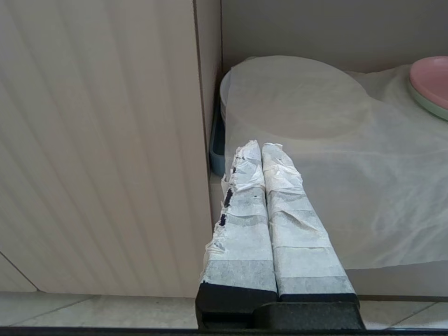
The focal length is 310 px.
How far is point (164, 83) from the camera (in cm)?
31.5
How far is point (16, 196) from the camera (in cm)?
45.1
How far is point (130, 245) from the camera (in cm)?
53.5
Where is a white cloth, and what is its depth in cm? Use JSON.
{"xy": [418, 182], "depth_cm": 41.1}
